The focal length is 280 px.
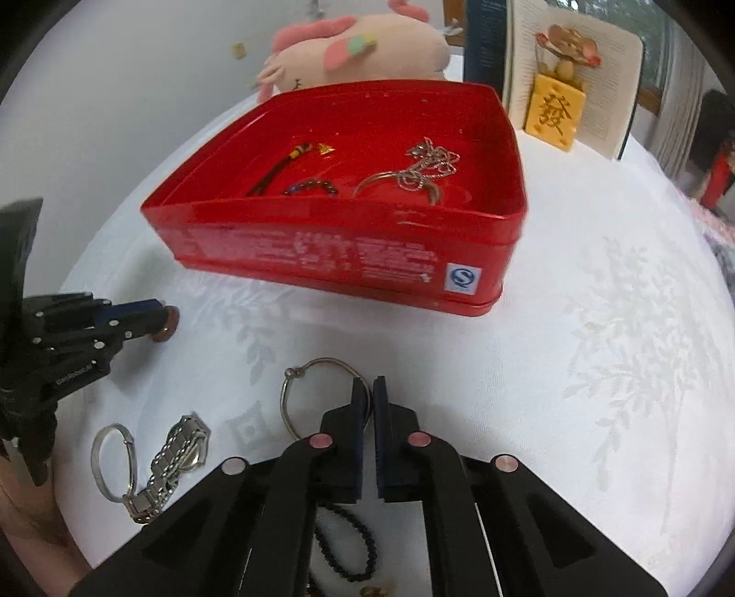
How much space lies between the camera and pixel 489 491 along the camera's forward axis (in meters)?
0.06

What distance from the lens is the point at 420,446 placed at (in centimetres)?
7.5

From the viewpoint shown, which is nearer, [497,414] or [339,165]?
[497,414]

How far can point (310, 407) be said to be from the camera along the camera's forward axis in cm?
13.2

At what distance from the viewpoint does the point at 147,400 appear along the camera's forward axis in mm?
144

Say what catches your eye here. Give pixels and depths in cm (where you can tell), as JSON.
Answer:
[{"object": "steel watch", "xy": [179, 450], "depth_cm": 11.8}, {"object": "tin", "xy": [321, 248], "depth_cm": 13.2}, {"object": "open card", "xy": [613, 99]}, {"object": "thin silver bangle", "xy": [317, 364]}]

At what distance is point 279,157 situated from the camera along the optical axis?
0.28 m

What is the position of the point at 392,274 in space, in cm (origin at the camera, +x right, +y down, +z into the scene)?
(1.3, -1.9, 13.4)

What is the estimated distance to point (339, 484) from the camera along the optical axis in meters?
0.07

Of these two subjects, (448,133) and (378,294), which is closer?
(378,294)

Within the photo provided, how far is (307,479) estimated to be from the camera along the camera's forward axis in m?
0.06

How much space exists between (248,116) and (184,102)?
60.1 centimetres

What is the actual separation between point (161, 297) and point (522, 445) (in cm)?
26.9

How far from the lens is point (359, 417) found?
0.09 m

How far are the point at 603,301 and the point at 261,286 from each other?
0.23m

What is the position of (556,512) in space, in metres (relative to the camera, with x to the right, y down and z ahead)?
(0.047, 0.049, 0.044)

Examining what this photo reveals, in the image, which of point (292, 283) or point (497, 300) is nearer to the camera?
point (497, 300)

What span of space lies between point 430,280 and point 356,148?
210 mm
